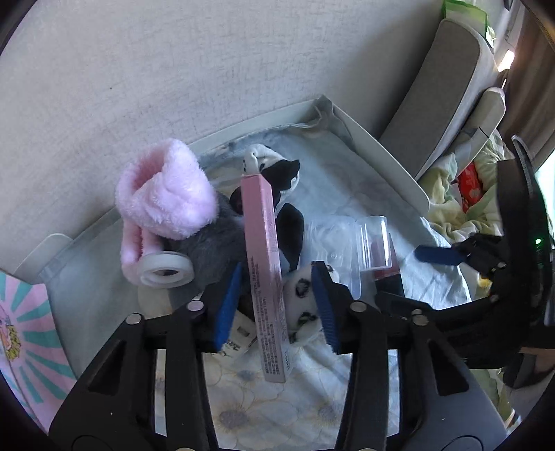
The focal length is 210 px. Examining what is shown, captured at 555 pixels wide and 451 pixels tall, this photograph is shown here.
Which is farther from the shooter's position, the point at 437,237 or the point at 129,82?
the point at 437,237

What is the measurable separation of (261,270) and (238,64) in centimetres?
19.5

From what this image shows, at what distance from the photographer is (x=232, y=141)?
0.231 m

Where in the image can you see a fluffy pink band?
[166,194]

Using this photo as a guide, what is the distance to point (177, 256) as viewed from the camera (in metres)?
0.128

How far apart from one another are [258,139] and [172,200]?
0.146 meters

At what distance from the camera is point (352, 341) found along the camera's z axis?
6.5 centimetres

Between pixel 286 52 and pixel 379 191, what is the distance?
188 millimetres

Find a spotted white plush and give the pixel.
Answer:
(305,294)

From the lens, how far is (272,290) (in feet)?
0.347

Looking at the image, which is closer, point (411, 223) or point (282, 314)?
point (282, 314)

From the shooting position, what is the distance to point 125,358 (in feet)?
0.155

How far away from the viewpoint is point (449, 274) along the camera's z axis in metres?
0.176

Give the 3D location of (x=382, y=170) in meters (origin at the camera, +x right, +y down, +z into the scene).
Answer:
(0.133, -0.062, 0.244)

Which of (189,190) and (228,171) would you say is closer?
(189,190)

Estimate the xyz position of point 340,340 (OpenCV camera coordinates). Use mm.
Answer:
(23, 43, 66)

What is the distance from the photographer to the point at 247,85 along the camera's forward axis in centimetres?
20.1

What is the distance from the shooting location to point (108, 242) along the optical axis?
19.2 centimetres

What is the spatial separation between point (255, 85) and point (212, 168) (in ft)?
0.349
